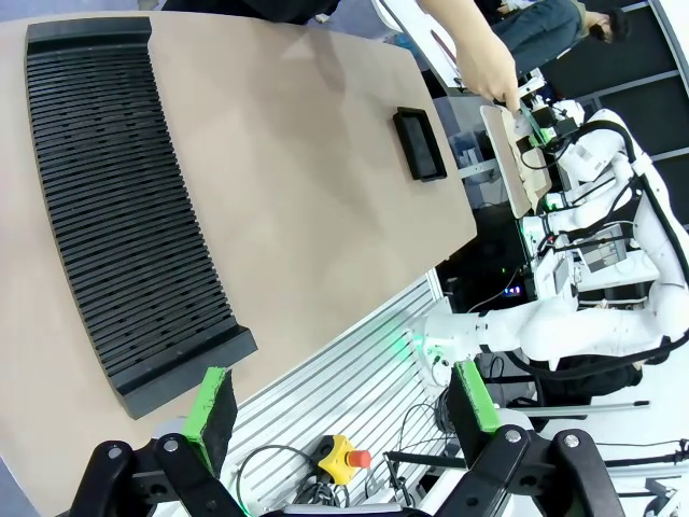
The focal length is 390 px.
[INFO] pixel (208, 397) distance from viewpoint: 12 centimetres.
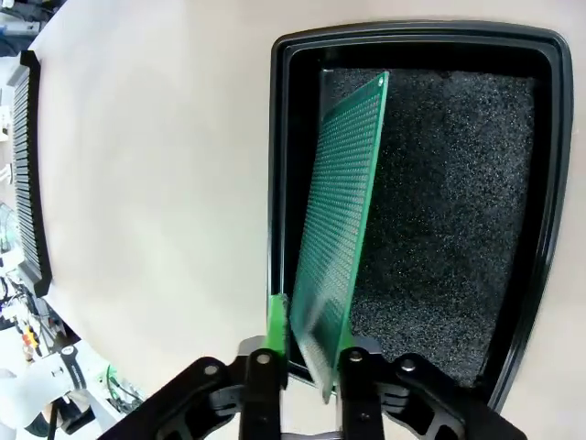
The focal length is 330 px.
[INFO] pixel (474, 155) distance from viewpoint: 13 centimetres.
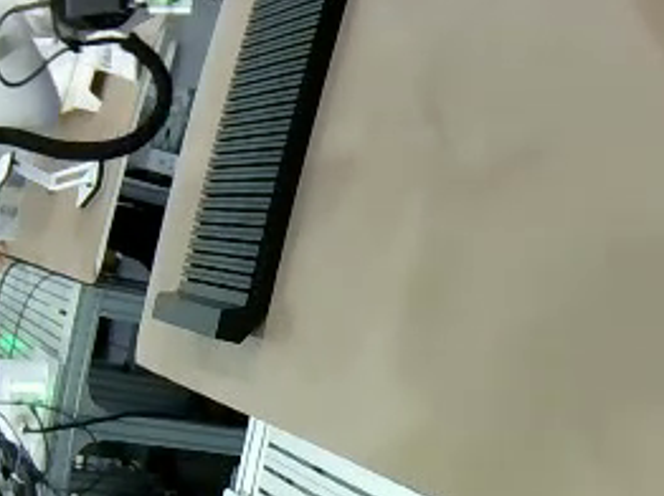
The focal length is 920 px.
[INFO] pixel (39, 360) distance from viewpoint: 206 centimetres.
